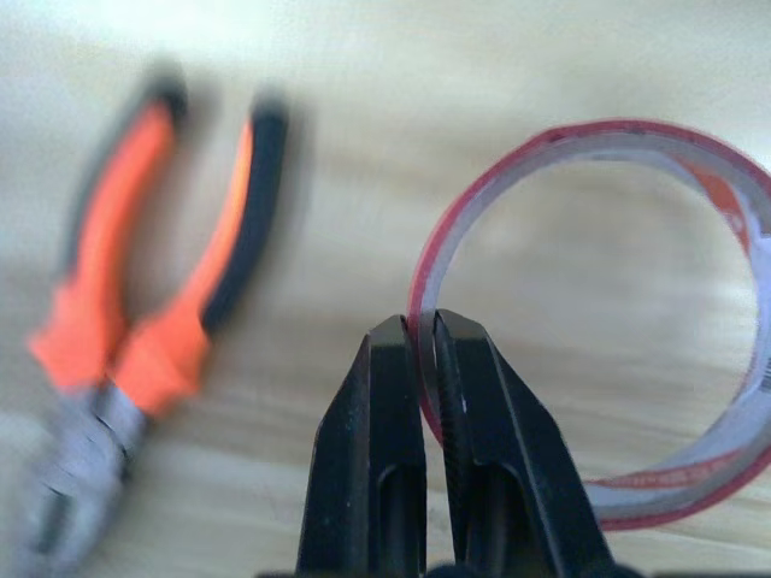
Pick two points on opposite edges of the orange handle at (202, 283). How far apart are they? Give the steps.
Physical size ≈ 9.5 cm
Edges: (140, 408), (285, 120)
Size in pixels = √((285 - 140)² + (408 - 120)²) = 322 px
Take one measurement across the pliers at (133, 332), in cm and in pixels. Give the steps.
Physical size ≈ 4.4 cm
Edges: (53, 304), (202, 357)
Size in pixels = √((202 - 53)² + (357 - 304)²) = 158 px
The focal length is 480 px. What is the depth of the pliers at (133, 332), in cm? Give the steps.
Distance = focal length × physical size / size in pixels = 480 × 4.4 / 158 = 13.4 cm
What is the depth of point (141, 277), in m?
0.145
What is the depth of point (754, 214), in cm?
10.6
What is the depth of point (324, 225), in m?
0.153
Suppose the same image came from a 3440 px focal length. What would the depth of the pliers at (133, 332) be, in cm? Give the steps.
Distance = focal length × physical size / size in pixels = 3440 × 4.4 / 158 = 95.8 cm
